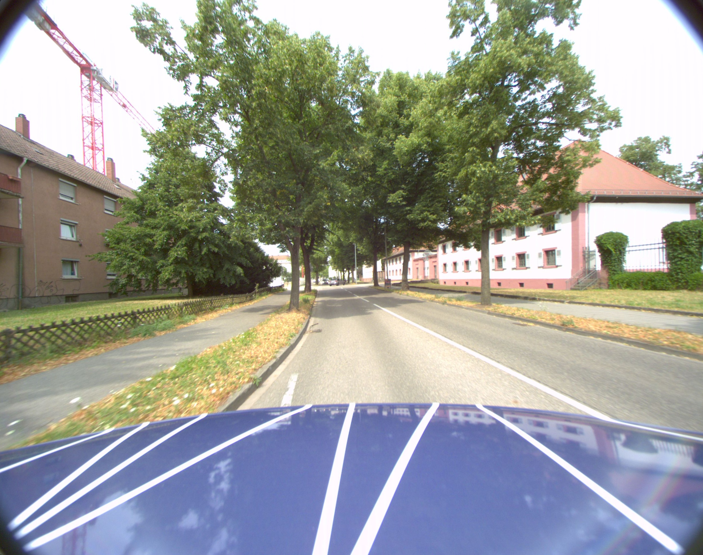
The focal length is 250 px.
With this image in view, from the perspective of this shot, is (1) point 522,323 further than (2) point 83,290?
No

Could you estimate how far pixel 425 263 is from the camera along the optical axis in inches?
1965

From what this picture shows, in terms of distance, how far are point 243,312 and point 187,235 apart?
11.7 meters

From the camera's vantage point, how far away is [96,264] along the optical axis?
1953 cm

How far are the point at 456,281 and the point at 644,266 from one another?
18.7m

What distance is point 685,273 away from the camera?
1332 centimetres

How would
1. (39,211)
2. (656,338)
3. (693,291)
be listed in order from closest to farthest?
(656,338) < (693,291) < (39,211)

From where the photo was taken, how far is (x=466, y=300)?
16.0 meters

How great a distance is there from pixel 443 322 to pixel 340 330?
13.7 ft

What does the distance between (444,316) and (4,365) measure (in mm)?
11958

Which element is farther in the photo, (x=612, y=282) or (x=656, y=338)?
(x=612, y=282)

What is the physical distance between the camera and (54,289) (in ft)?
53.8

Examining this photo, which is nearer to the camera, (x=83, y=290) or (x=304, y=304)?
(x=304, y=304)

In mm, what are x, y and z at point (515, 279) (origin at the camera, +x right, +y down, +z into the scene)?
(16693, -106, 25382)

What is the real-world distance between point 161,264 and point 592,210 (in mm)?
31718

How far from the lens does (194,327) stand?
838 cm

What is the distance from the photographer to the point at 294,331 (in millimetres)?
7391

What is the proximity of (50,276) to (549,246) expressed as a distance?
1473 inches

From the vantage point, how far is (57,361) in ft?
15.8

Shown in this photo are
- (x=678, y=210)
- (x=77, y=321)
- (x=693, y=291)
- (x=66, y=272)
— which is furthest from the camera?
(x=678, y=210)

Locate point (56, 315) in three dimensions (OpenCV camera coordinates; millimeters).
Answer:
(-14794, 1740, 12319)

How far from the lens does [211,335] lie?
733 centimetres

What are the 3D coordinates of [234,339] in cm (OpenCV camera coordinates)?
(-335, 166, 697)
